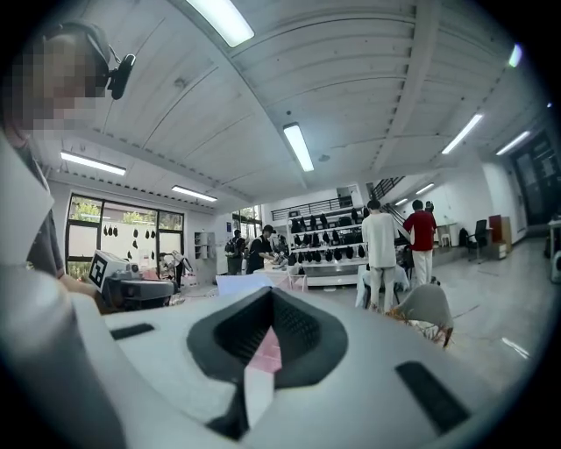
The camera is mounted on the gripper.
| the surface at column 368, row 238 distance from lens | 60.5 inches. |
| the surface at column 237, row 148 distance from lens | 79.1 inches. |
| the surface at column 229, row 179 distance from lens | 117.2 inches. |
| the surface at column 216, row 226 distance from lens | 201.3 inches. |
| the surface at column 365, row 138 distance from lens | 73.2 inches. |
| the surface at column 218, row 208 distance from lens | 195.8 inches. |
